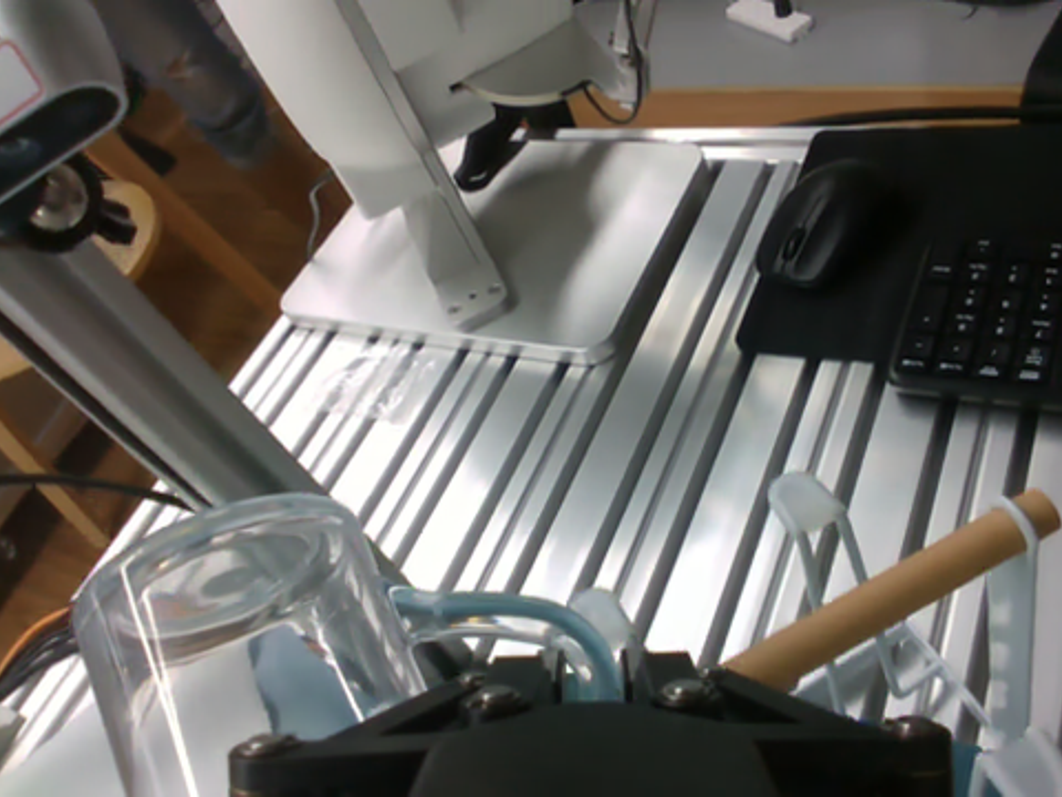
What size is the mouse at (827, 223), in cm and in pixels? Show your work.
Real size ≈ 9.5 cm
Edge pixels: (781, 281), (875, 166)
Size in the image = √((875 - 781)² + (281 - 166)²) = 149 px
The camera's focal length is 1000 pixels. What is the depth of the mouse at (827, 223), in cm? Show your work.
Distance from the camera = focal length · real size / size in the image = 1000 · 9.5 / 149 = 63.8 cm
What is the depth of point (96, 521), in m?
1.854
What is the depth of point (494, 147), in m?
0.774
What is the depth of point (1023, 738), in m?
0.269
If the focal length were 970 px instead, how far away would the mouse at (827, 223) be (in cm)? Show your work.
Distance from the camera = focal length · real size / size in the image = 970 · 9.5 / 149 = 61.8 cm
